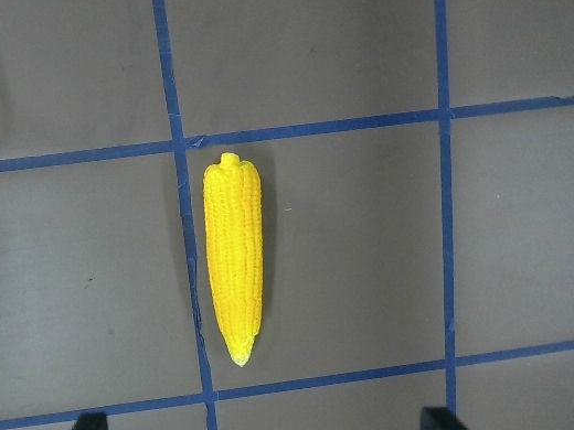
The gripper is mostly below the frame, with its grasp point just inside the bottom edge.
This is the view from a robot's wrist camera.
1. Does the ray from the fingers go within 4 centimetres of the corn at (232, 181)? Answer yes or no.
no
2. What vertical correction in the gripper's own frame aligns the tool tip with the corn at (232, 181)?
up: 7.6 centimetres
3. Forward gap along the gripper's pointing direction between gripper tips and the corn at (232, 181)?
25.8 centimetres
